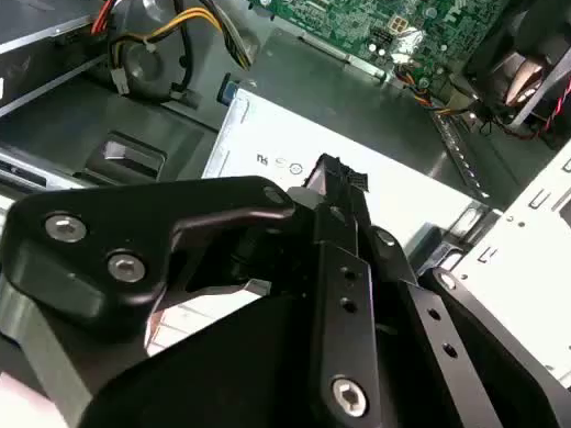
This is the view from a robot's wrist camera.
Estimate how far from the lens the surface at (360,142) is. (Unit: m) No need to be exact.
0.21 m

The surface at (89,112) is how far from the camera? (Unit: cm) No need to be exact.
30 cm

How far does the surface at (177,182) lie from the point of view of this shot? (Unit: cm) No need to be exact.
10 cm

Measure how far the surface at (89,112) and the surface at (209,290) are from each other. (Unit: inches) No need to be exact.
10 in

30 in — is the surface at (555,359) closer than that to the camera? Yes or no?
yes

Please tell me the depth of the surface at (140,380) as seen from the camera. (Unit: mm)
62 mm

